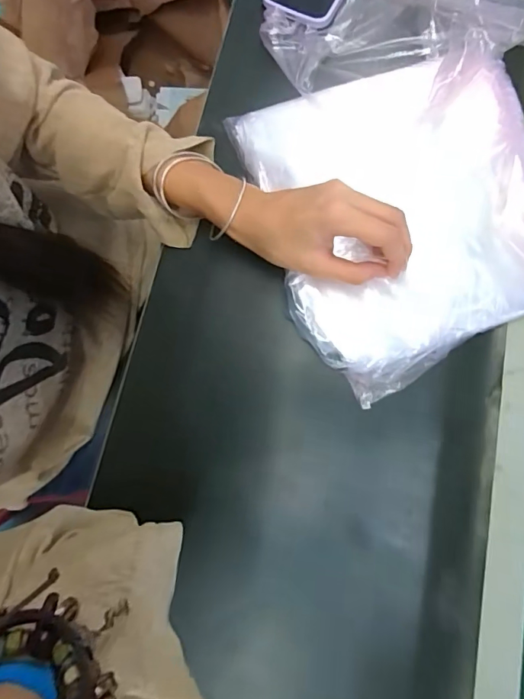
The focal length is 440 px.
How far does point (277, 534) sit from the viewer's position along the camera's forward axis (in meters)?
0.38

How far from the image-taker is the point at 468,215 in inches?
12.88

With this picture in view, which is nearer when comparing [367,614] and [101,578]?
[101,578]

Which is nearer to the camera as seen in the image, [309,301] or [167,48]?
[309,301]

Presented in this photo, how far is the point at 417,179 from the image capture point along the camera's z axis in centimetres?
33.5

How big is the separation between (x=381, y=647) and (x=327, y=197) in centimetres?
32.3

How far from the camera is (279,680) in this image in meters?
0.36

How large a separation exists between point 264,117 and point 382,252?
177mm

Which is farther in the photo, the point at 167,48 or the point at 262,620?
the point at 167,48

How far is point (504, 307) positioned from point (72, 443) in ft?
1.41

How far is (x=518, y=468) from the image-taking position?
34.5 cm

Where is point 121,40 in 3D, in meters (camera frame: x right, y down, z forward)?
(-0.346, -0.779, 1.047)

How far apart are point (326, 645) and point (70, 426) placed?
30.6 centimetres

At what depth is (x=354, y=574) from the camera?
364 mm

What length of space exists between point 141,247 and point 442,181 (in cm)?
34.9

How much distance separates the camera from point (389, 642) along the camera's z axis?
1.154 feet

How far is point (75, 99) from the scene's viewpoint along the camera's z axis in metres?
0.36

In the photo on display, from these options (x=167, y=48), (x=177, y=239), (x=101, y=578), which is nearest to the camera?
(x=101, y=578)

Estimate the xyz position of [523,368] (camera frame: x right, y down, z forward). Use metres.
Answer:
(0.217, 0.013, 0.345)

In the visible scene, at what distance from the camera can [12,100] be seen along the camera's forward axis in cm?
31.5

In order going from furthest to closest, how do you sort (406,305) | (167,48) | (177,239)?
(167,48) → (177,239) → (406,305)

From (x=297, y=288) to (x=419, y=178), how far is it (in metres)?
0.14

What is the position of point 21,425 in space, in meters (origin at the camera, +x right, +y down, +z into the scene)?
(-0.178, 0.050, 0.393)
